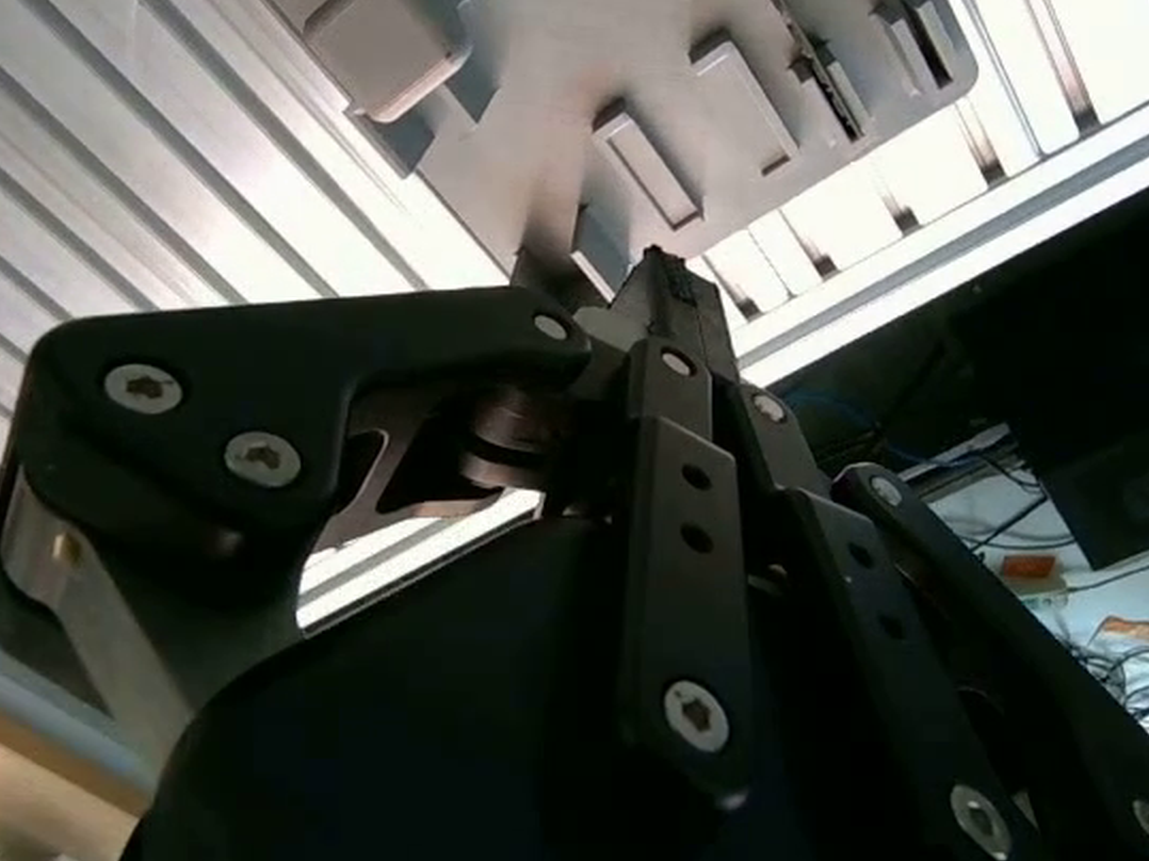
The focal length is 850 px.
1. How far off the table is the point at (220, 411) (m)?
The point at (220, 411) is 0.281 m above the table.
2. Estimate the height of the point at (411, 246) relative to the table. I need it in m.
Relative to the table, the height of the point at (411, 246) is 0.000 m.
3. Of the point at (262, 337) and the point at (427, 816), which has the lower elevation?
The one that's lower is the point at (262, 337).
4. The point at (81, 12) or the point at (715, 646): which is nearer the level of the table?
The one that's lower is the point at (81, 12).
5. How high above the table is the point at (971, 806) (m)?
Relative to the table, the height of the point at (971, 806) is 0.306 m.
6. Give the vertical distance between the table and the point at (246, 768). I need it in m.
Measured up from the table, the point at (246, 768) is at 0.313 m.
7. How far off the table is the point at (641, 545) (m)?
Measured up from the table, the point at (641, 545) is at 0.285 m.
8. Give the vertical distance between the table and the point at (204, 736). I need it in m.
Relative to the table, the height of the point at (204, 736) is 0.311 m.
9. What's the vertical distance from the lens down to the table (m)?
The lens's height over the table is 0.342 m.
